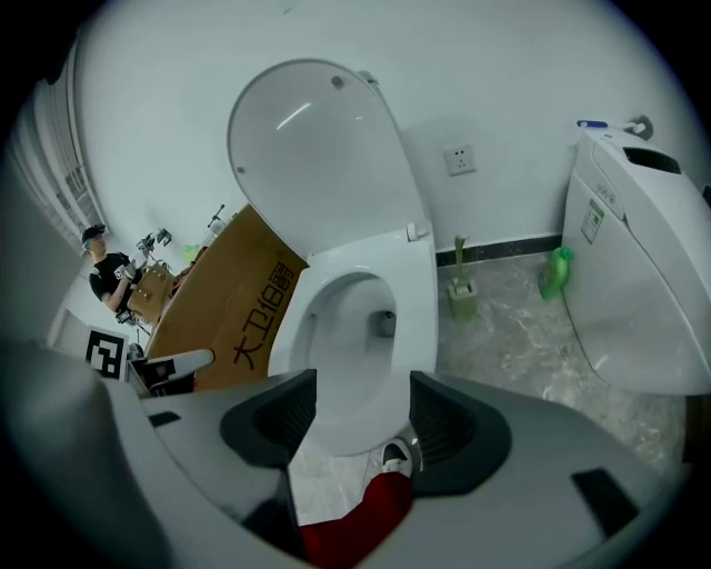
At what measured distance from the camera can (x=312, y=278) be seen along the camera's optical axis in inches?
16.81

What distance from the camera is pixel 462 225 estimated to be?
1.780 feet

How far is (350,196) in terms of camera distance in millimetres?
302

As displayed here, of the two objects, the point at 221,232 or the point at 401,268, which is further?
the point at 221,232

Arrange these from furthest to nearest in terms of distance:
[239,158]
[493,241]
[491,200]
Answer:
[493,241] → [491,200] → [239,158]

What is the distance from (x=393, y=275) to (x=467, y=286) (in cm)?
39.3

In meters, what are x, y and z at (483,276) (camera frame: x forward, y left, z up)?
(0.609, -0.531, 0.050)

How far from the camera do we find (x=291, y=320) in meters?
0.39

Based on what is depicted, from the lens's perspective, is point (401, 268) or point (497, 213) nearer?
point (401, 268)

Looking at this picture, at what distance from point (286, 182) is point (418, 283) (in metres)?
0.33

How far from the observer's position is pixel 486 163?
354 millimetres

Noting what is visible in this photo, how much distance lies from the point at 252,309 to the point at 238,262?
0.450ft

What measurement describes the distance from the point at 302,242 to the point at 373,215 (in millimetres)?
211

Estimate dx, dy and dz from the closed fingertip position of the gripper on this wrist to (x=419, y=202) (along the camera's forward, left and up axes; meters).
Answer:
(0.171, -0.120, 0.209)

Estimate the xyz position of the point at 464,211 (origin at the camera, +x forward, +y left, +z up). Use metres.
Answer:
(0.500, -0.375, 0.267)

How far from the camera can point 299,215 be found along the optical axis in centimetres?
36.2

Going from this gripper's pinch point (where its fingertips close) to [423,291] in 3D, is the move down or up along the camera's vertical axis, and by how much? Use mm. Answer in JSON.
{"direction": "up", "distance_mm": 47}

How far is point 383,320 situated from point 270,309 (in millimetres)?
366

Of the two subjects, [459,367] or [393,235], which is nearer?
[393,235]

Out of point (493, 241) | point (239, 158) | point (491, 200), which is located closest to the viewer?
point (239, 158)

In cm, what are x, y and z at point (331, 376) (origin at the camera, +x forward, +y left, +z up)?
(40.1, 6.7, -22.7)

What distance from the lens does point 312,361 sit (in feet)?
1.32

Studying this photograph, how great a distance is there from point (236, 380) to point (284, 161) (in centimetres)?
53.0

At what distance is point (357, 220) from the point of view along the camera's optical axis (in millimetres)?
344

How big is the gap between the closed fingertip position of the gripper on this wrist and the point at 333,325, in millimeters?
384

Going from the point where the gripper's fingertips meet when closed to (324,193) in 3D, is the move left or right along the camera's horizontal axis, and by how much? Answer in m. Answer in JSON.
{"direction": "left", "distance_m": 0.058}

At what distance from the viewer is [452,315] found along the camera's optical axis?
592 mm
